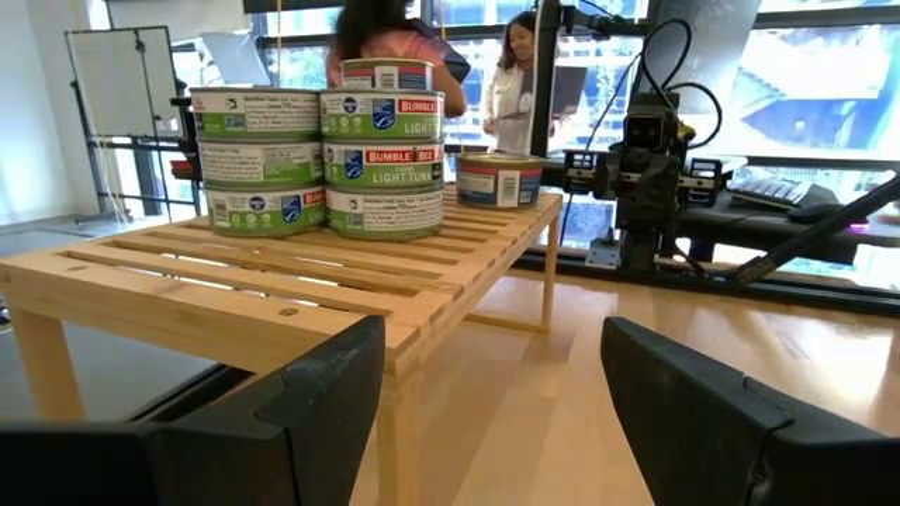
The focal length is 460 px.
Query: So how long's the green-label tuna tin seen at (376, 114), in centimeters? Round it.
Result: 8
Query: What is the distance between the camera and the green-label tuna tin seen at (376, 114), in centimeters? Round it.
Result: 28
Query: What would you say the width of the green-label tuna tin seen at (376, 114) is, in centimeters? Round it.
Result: 3
